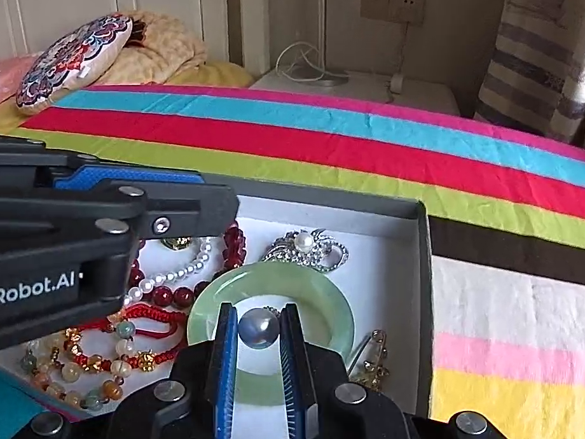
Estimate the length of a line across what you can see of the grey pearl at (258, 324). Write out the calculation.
Real size: about 1.4 cm
Opposite edges: (258, 307), (258, 349)
Size in pixels = 349 - 307 = 42 px
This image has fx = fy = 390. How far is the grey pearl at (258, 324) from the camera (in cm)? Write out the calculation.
Depth = focal length * real size / size in pixels = 390 * 1.4 / 42 = 13.0 cm
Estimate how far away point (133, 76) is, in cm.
92.1
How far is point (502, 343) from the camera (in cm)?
17.8
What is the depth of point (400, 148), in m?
0.354
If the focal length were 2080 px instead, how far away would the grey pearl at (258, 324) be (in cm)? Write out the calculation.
Depth = focal length * real size / size in pixels = 2080 * 1.4 / 42 = 69.3 cm
